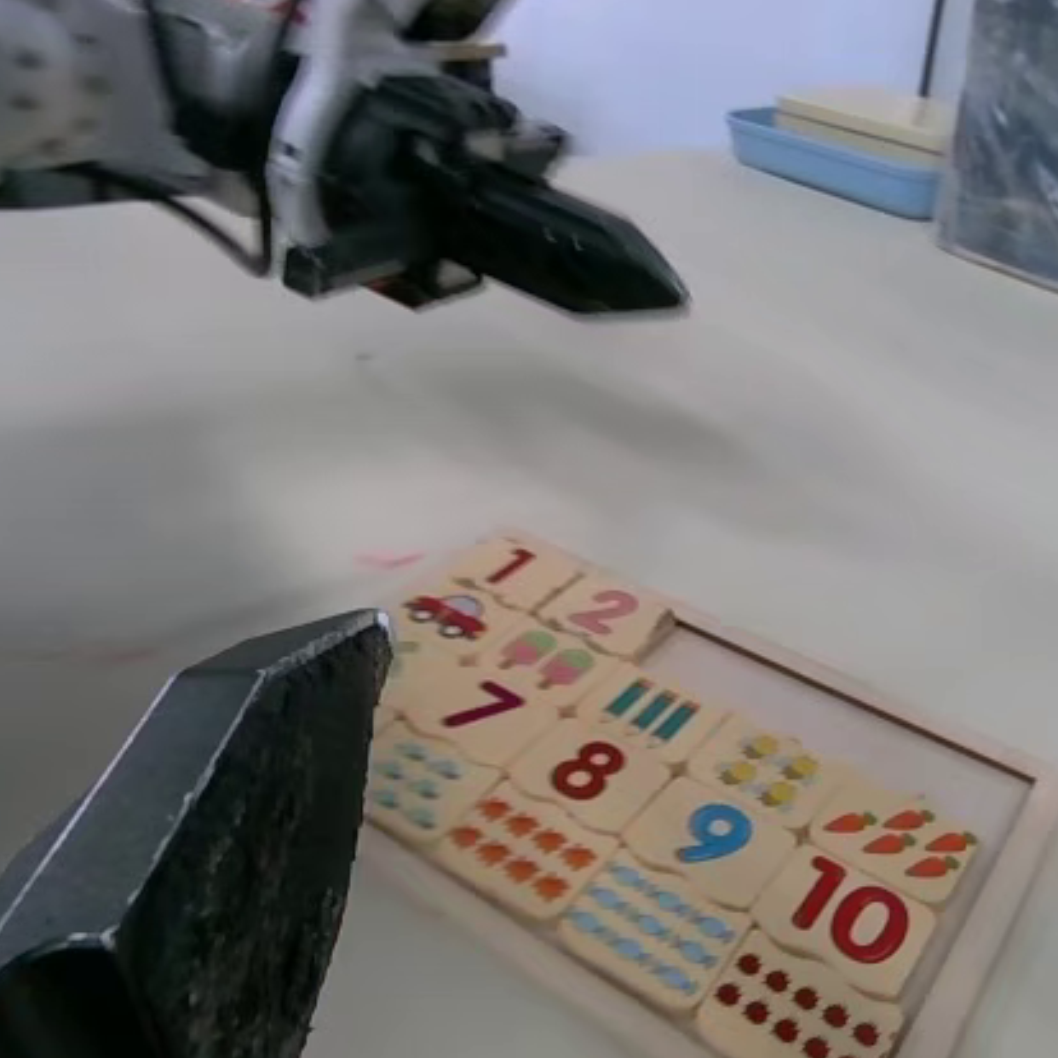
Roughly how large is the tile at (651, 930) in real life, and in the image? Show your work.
True size: about 3.4 cm
Edges: (587, 892), (718, 971)
Size in the image = sqrt((718 - 587)^2 + (971 - 892)^2) = 153 px
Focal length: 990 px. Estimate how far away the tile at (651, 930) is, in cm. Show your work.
Distance from the camera = focal length * true size / size in the image = 990 * 3.4 / 153 = 22.0 cm
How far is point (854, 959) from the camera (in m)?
0.208
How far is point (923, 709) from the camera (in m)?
0.278
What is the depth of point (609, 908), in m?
0.217
